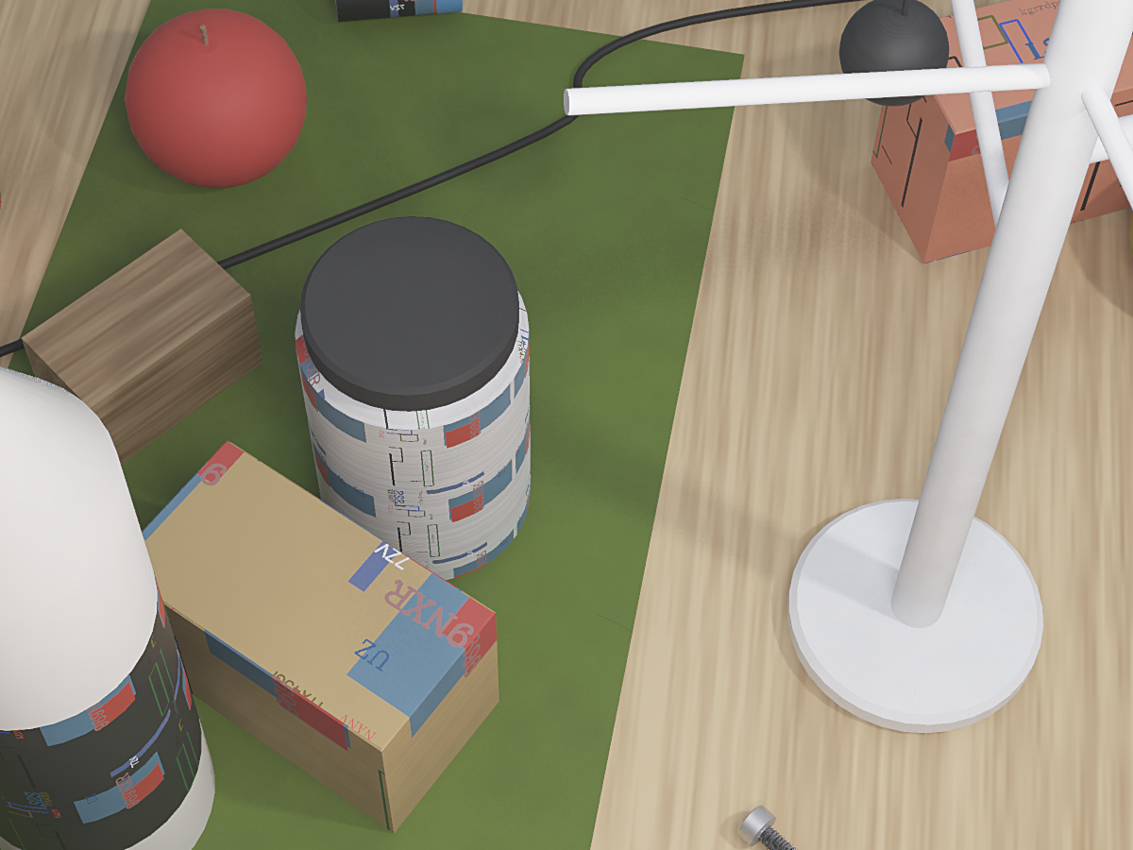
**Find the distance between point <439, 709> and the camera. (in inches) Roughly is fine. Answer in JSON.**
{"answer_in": 33}

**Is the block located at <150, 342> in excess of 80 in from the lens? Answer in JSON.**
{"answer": false}

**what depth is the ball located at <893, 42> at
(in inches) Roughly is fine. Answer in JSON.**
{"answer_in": 31}

